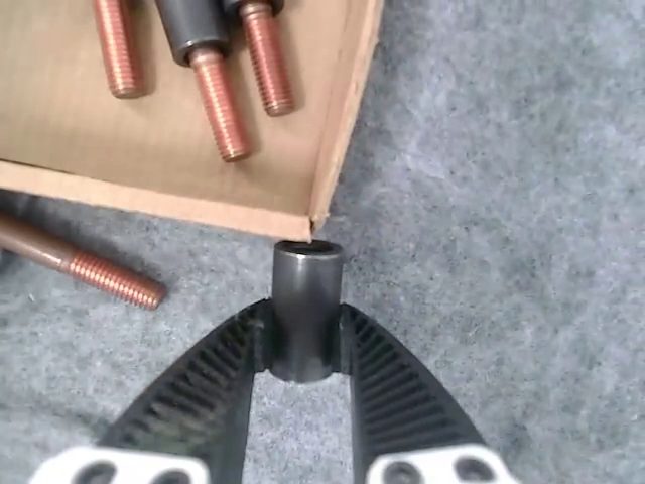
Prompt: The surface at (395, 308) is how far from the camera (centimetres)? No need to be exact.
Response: Approximately 16 cm

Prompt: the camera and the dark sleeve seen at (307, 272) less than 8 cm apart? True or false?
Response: False

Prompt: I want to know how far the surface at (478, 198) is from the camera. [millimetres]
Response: Approximately 159 mm

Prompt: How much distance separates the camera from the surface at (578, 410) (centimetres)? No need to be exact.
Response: Approximately 16 cm

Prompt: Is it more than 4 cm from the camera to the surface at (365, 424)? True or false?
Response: True

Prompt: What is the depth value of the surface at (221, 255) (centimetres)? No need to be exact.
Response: Approximately 16 cm

